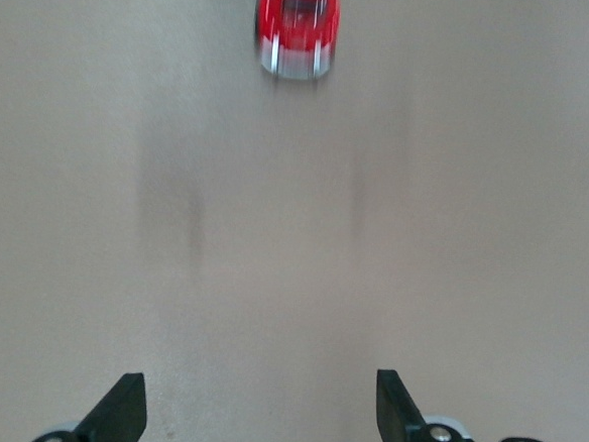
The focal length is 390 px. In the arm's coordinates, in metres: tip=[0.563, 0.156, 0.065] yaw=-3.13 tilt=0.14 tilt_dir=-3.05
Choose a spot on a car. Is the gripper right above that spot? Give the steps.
Car: pixel (297, 15)
Spot straight below the gripper: (254, 326)
Offset right in the image ≈ 0.026 m
Offset up in the image ≈ 0.172 m
Image right, in the arm's axes = (cos(yaw), sin(yaw)) = (cos(-3.13), sin(-3.13)) = (-1.000, -0.012)
Image up, in the arm's axes = (-sin(yaw), cos(yaw)) = (0.012, -1.000)
Move = offset right × image right + offset up × image up = 0.026 × (-1.000, -0.012) + 0.172 × (0.012, -1.000) = (-0.024, -0.172) m
Goal = tip + move = (0.563, 0.156) + (-0.024, -0.172) = (0.539, -0.016) m
Distance to move = √((-0.024)² + (-0.172)²) = 0.174 m
Lined up (within 0.02 m)? 0.174 ≥ 0.02, so no
